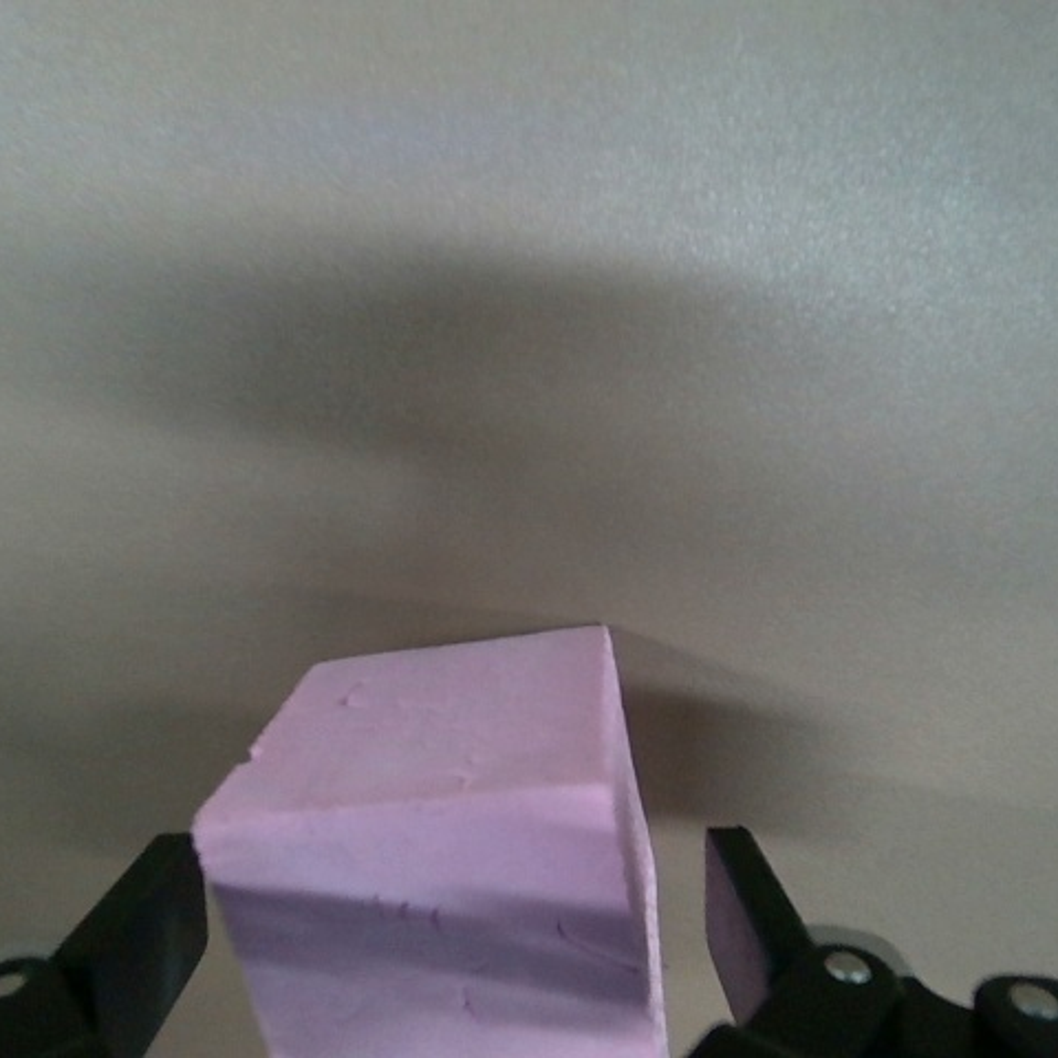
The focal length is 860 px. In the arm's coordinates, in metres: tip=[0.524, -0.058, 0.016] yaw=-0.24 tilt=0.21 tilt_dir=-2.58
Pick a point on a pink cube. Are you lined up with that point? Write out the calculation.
Pink cube: pixel (439, 871)
Where the gripper would land: (456, 842)
Error right in the image ≈ 0.006 m
Error up in the image ≈ 0.024 m (measured in the arm's xy plane; from this camera angle, the point appears below the landing spot)
Image right, in the arm's axes = (cos(yaw), sin(yaw)) = (cos(-0.24), sin(-0.24)) = (0.971, -0.238)
Image up, in the arm's axes = (-sin(yaw), cos(yaw)) = (0.238, 0.971)
Move = error right × image right + error up × image up = 0.006 × (0.971, -0.238) + 0.024 × (0.238, 0.971) = (0.012, 0.022) m
Target = tip + move = (0.524, -0.058) + (0.012, 0.022) = (0.536, -0.036) m
Distance to move = √(0.012² + 0.022²) = 0.025 m
Lined up (within 0.02 m)? 0.025 ≥ 0.02, so no
